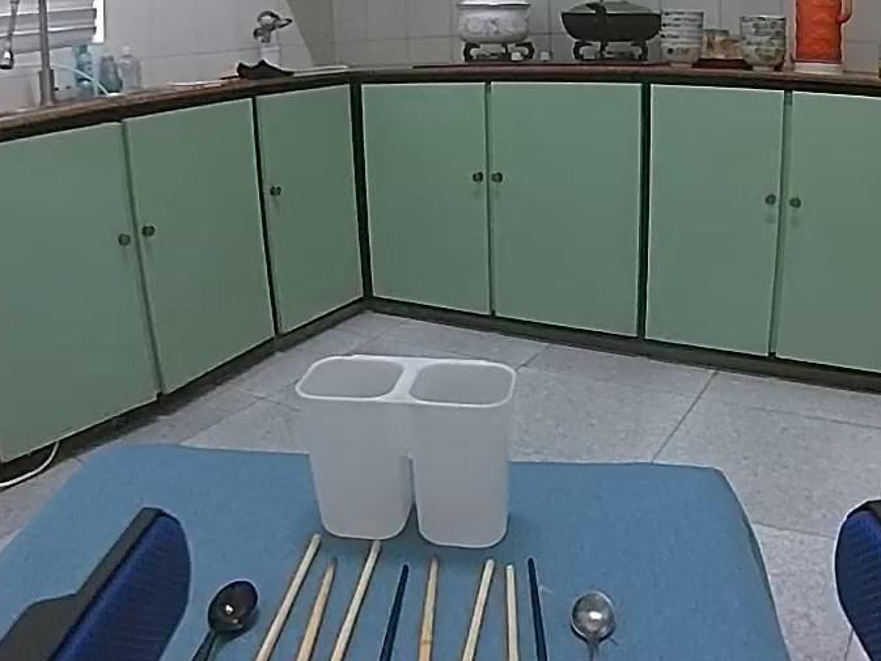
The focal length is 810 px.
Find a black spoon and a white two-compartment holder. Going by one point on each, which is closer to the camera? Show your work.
Black spoon: at (232, 609), depth ≈ 47.2 cm
White two-compartment holder: at (398, 431), depth ≈ 54.0 cm
Depths: 47.2 < 54.0
Closer: black spoon
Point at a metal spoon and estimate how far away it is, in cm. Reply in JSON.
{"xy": [588, 614], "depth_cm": 47.6}
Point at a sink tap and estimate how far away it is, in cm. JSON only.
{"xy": [5, 59], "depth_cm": 158.4}
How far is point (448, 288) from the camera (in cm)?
245.0
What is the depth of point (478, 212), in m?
2.320
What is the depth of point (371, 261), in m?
2.567
